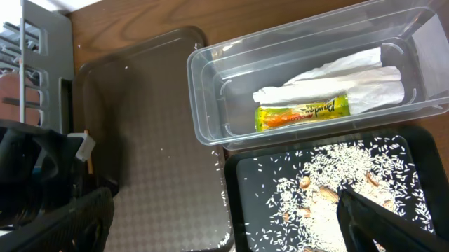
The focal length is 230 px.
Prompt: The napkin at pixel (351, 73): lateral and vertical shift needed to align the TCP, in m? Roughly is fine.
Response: right 0.19 meters, up 0.00 meters

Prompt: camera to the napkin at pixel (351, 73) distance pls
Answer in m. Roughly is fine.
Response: approximately 0.33 meters

